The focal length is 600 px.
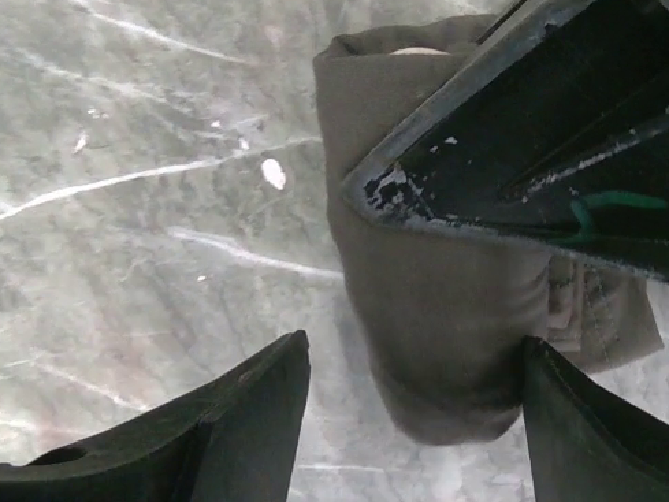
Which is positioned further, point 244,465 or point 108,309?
point 108,309

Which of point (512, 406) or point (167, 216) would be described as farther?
point (167, 216)

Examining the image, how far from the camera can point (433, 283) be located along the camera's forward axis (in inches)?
5.19

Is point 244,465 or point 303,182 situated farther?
point 303,182

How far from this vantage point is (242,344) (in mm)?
185

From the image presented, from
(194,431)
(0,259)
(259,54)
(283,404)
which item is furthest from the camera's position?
(0,259)

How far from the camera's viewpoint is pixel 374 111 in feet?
0.396

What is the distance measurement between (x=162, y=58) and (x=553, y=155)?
95mm

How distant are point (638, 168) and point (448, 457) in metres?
0.143

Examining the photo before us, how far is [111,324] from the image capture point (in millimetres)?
183

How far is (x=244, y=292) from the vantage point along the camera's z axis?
0.581ft

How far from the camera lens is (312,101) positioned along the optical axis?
152 mm

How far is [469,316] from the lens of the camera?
5.22 inches

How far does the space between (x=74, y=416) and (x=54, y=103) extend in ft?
0.323

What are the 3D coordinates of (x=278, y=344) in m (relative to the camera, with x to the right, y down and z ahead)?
(-0.012, 0.021, 0.138)

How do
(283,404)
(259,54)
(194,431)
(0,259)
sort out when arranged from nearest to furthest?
(194,431), (283,404), (259,54), (0,259)

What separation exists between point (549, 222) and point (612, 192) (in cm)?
1.4

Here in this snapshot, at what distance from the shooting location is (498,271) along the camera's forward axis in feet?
0.419

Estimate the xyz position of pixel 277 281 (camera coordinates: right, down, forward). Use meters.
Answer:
(-0.016, 0.009, 0.175)

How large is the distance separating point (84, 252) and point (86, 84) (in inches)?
1.79

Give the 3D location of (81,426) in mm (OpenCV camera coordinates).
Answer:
(-79, 56, 200)

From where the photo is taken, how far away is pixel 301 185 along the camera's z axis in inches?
6.38
